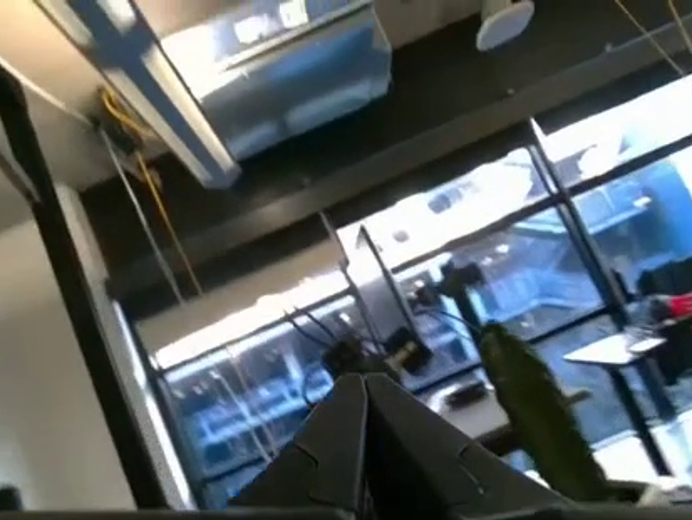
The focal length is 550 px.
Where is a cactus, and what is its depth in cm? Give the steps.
Location: (533, 411)
Opposite edges: (516, 435), (570, 404)
Size in pixels = √((570 - 516)² + (435 - 404)²) = 62 px
Actual size ≈ 6.7 cm
Distance = focal length × actual size / size in pixels = 550 × 6.7 / 62 = 59.4 cm
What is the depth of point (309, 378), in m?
4.142
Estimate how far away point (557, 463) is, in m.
0.589
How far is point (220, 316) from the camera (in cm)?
420.7
